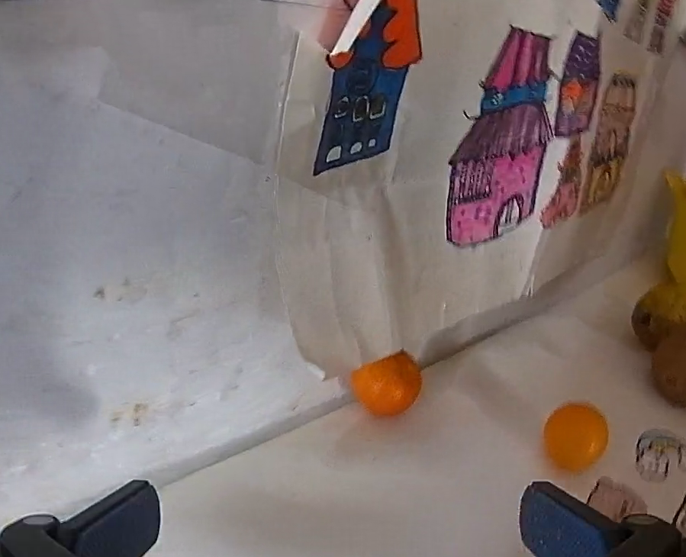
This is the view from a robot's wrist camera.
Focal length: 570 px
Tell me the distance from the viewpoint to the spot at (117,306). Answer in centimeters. 16.5 centimeters.
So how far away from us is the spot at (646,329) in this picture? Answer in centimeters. 35.9 centimeters.
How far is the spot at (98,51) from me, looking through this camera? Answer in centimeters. 12.8 centimeters.
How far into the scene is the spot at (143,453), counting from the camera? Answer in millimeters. 196 millimeters.
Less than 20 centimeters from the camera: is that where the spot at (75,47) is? Yes.
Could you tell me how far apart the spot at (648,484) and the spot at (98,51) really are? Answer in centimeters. 29.8 centimeters.
